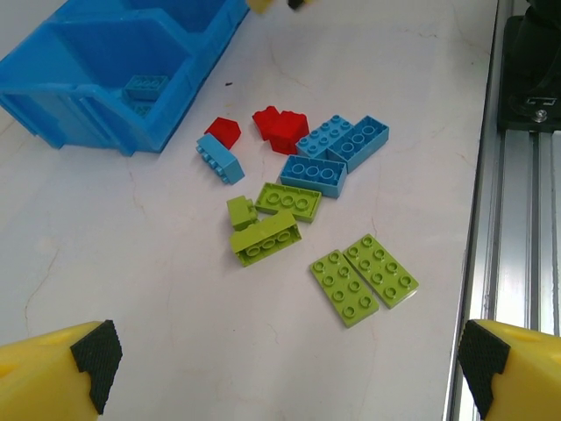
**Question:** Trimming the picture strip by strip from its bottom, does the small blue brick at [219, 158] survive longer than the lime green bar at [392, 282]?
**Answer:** yes

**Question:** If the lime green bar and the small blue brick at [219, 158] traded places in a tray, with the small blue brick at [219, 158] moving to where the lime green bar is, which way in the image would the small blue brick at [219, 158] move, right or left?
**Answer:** right

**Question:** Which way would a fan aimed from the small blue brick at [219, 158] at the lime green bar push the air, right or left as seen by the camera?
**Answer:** right

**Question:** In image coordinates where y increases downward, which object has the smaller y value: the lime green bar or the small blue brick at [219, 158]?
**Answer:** the small blue brick

